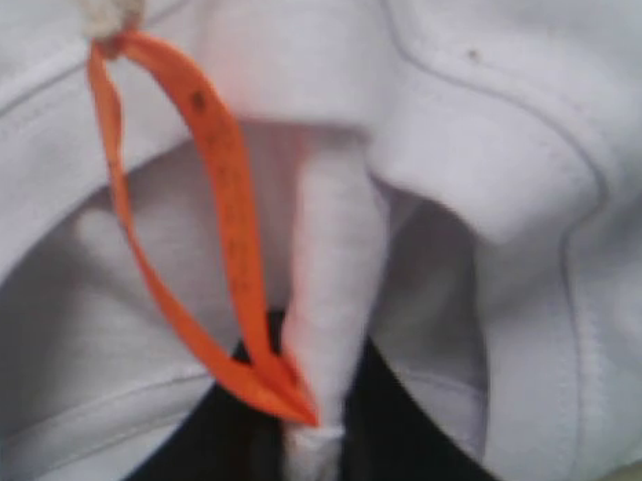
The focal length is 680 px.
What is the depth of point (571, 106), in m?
0.109
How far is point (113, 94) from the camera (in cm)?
10.7
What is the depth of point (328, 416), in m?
0.084
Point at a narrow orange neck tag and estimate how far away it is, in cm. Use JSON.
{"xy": [266, 385], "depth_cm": 8.9}
